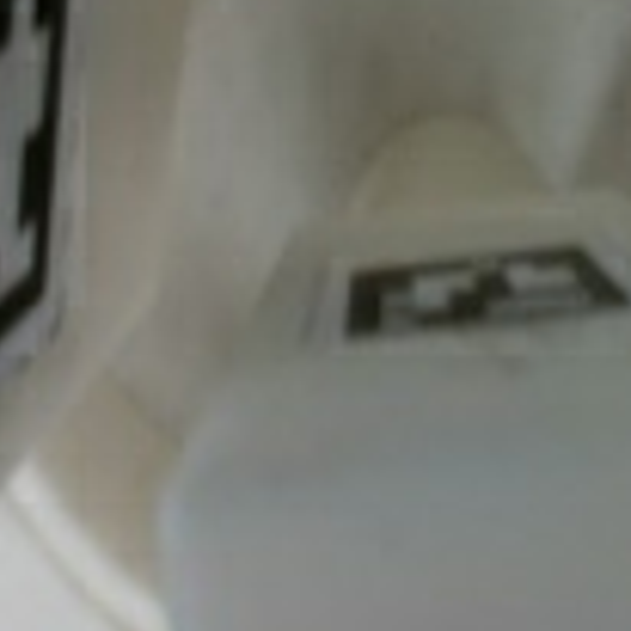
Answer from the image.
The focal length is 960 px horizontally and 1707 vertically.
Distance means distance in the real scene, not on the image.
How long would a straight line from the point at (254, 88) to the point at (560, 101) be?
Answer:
41 mm
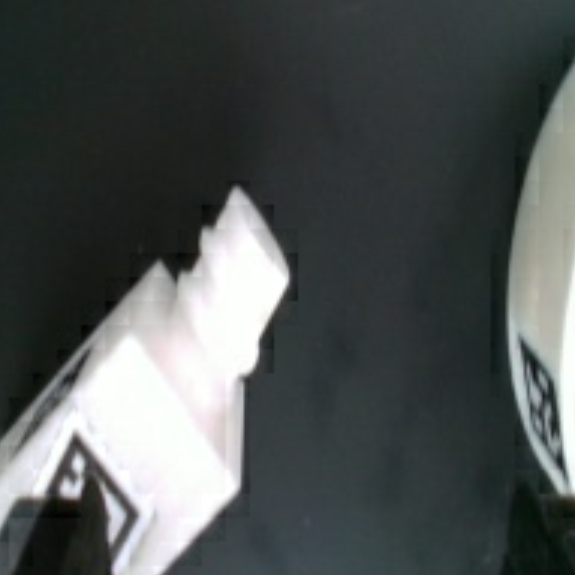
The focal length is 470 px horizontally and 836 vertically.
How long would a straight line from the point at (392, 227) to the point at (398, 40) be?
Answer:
31 mm
